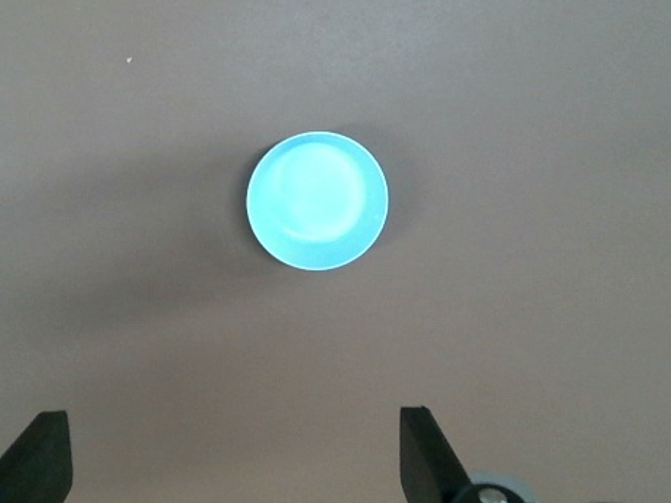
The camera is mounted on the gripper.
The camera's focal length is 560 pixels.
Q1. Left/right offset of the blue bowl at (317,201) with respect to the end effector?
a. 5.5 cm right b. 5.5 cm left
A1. a

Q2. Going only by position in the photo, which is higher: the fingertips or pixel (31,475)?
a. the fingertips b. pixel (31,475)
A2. a

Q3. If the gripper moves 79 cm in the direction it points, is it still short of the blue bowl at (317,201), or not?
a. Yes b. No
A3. b

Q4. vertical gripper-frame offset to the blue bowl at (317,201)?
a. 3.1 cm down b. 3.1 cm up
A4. b

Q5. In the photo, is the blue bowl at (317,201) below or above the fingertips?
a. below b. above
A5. b

